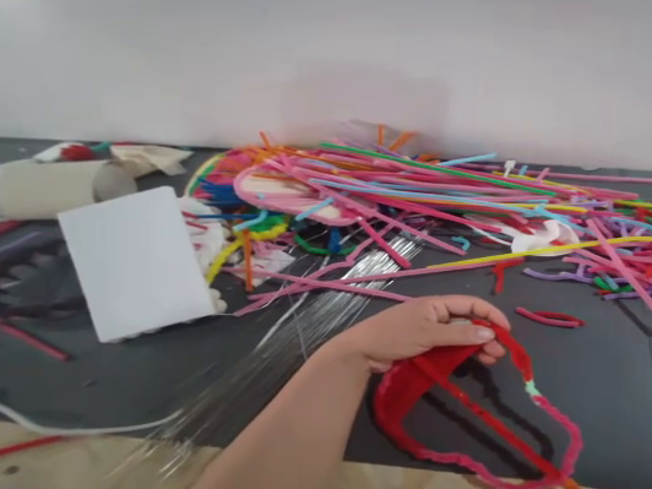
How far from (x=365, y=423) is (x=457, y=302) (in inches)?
6.08

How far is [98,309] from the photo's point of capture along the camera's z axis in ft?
1.503

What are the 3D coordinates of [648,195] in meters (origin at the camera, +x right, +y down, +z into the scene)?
(0.400, -0.089, 0.401)

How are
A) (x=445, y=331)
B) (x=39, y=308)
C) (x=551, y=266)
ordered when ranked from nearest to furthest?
1. (x=445, y=331)
2. (x=551, y=266)
3. (x=39, y=308)

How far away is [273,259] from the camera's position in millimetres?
482

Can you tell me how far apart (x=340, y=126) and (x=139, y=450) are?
19.95 inches

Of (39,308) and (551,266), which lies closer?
(551,266)

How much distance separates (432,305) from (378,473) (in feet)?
0.579

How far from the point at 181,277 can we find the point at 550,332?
365 millimetres

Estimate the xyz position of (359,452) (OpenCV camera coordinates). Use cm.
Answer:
(2.5, 22.2, 30.4)

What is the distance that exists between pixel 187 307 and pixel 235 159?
1.007 feet

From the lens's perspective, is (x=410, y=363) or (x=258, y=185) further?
(x=258, y=185)

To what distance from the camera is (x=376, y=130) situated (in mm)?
548

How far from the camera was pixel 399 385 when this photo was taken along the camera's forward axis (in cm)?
31.0

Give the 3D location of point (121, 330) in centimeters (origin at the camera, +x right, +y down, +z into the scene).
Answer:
(-18.4, 11.2, 44.7)

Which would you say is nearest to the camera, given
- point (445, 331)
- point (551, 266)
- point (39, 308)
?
point (445, 331)

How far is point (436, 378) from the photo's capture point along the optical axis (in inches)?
11.56

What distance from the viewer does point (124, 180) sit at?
657 millimetres

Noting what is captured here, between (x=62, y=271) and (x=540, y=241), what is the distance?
0.531m

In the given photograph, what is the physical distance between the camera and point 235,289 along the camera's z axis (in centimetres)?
47.4

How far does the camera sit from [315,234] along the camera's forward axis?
20.01 inches

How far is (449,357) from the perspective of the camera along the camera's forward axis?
29.6 cm

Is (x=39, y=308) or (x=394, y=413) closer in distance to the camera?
(x=394, y=413)
